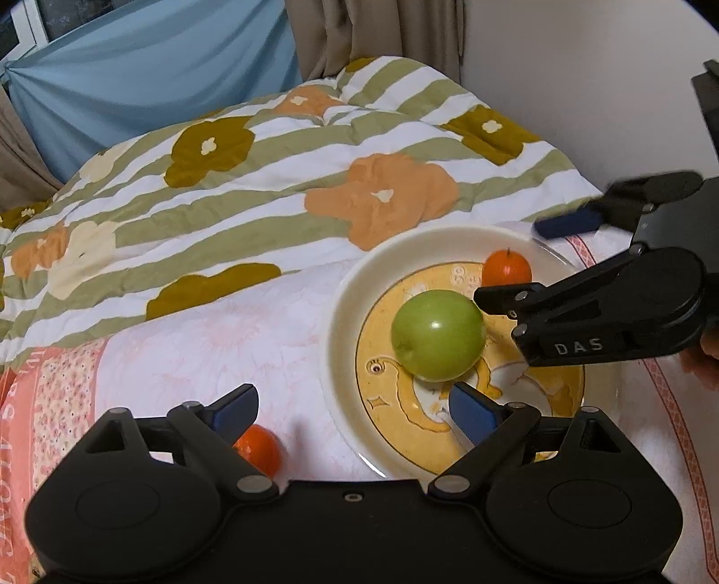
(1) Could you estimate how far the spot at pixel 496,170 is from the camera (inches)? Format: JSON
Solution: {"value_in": 23}
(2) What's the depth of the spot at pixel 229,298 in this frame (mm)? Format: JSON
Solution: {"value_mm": 281}
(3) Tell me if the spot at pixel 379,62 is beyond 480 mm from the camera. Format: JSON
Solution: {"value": true}
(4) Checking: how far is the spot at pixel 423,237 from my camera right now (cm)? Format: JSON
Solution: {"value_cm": 24}
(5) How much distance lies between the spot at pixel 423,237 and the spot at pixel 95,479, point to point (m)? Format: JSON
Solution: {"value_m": 0.23}
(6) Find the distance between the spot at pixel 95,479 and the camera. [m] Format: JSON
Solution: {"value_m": 0.05}
